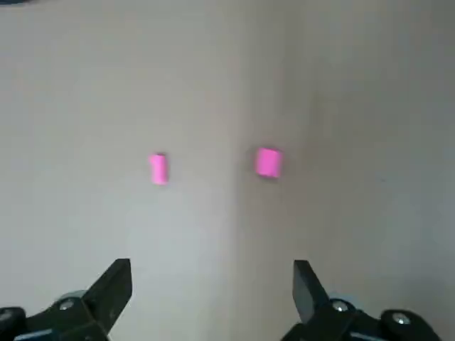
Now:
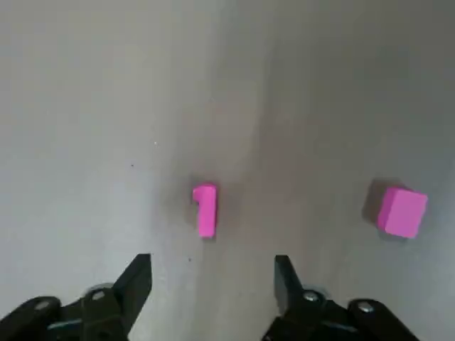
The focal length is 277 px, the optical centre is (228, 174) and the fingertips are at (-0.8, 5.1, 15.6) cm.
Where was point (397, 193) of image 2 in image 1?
[261, 150]
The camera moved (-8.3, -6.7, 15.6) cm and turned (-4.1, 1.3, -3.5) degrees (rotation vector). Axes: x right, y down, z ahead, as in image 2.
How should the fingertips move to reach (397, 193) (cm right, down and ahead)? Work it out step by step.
In image 1: (261, 150)
Lens distortion: small
With the camera's turn undone = (261, 150) rotated by (4.1, -1.3, 3.5) degrees = (257, 132)
Shift in x = 257 − 397 = -140 px
Pixels from centre = 257 − 228 = 29 px
Depth = (focal length × move right − pixels from centre × move ahead) ÷ shift = (277 × (-8.3) − 29 × 15.6) ÷ (-140) = (-2299.1 − 452.4) ÷ (-140) = -2751.5 ÷ (-140) = 19.7 cm
Right of the camera ≈ 12.2 cm
Down from the camera ≈ 1.4 cm
Offset = (right, down, depth) − fingertips = (12.2, 1.4, 19.7) − (-0.8, 5.1, 15.6) = (13.0, -3.7, 4.1) cm
Between the fingers? no
